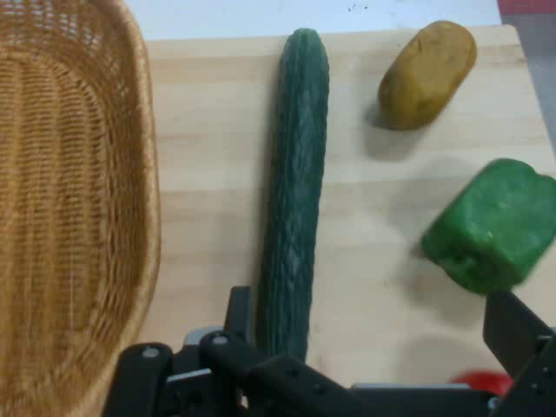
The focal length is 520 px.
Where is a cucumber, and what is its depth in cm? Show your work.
Location: (300, 139)
Edge pixels: (269, 191), (320, 196)
Apparent size = sqrt((320 - 269)^2 + (196 - 191)^2) = 51 px
Physical size: about 3.5 cm
Distance = focal length * physical size / apparent size = 520 * 3.5 / 51 = 35.7 cm
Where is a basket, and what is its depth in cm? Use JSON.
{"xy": [80, 213], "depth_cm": 37.6}
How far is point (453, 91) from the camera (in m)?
0.366
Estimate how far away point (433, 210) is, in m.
0.385
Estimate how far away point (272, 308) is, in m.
0.331
